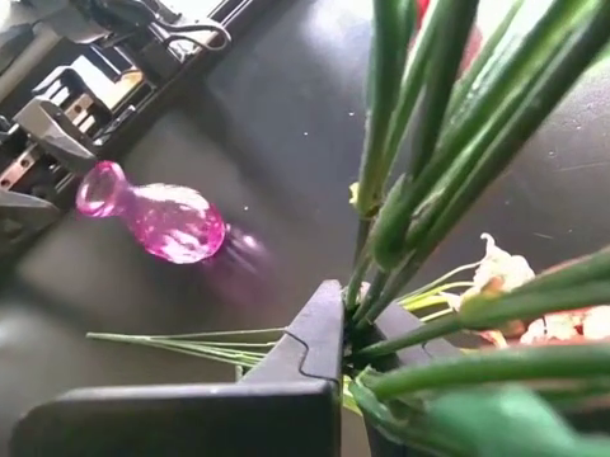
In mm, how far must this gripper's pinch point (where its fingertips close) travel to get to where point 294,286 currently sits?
187

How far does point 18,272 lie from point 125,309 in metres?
0.231

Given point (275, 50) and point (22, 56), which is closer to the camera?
point (275, 50)

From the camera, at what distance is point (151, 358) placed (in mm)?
328

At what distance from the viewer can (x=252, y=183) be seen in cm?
37.1

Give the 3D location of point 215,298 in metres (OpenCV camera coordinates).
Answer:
(-0.070, 0.055, 0.325)

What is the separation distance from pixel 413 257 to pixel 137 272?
36.0cm

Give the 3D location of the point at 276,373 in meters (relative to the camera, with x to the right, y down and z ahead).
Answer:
(-0.004, 0.021, 0.061)

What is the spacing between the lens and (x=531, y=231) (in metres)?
0.232

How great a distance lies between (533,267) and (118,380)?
314mm

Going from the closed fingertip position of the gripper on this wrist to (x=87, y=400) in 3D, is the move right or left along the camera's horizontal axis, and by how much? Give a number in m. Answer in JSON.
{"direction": "left", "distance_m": 0.032}

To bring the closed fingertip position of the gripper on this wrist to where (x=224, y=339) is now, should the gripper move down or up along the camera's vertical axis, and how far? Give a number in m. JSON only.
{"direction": "down", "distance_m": 0.062}

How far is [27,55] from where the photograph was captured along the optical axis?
73.9 centimetres

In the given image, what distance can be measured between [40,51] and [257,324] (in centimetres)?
72.8

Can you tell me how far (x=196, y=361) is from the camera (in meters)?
0.305

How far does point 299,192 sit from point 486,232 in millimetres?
150

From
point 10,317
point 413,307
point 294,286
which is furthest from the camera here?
point 10,317

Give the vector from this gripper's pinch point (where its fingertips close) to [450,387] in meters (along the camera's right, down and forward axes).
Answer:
(0.007, 0.003, -0.052)

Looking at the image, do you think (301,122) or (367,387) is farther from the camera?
(301,122)

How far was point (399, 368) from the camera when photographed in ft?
0.214

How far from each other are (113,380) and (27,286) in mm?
225

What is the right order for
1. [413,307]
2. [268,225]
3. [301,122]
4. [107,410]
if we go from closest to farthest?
[107,410] < [413,307] < [268,225] < [301,122]

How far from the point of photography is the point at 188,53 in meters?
0.518

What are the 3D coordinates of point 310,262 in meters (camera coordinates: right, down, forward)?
(0.004, 0.024, 0.297)

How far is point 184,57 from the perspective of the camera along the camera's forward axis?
517mm

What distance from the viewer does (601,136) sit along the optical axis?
23.9 cm
